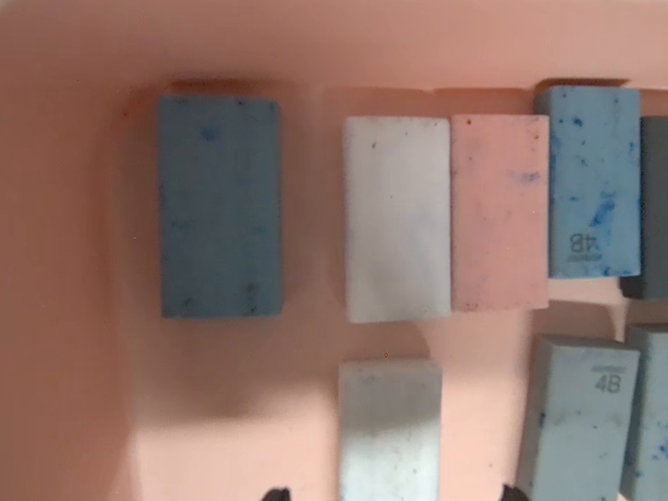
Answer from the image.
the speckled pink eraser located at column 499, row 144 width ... 24 mm
